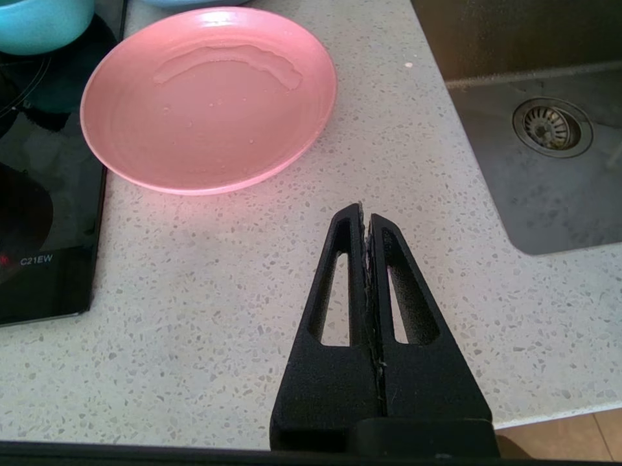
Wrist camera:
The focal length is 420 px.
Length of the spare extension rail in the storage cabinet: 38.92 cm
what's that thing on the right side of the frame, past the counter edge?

It's a metal sink with a drain strainer in it.

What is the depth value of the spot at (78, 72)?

Around 39.8 cm

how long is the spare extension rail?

The spare extension rail is 38.92 cm long.

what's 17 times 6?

17 times 6 is 102.

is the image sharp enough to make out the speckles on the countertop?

Yes, the speckles on the countertop are clearly visible.

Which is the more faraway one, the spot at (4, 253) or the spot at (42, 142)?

The spot at (42, 142)

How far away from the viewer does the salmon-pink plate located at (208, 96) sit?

Around 37.2 cm

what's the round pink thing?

a pink plate

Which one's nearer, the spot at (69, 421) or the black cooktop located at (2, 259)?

The spot at (69, 421)

